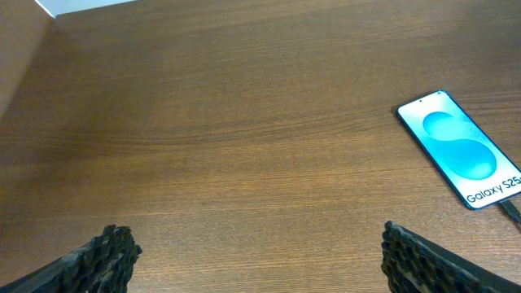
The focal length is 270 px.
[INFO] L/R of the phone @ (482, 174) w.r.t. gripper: right
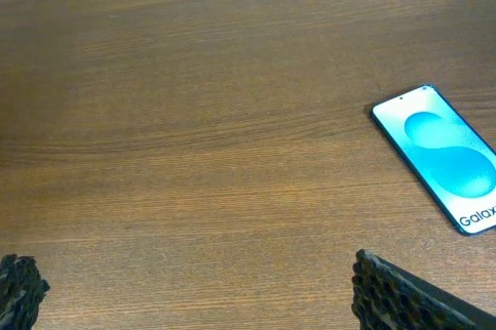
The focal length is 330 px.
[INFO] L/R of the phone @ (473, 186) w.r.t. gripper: right
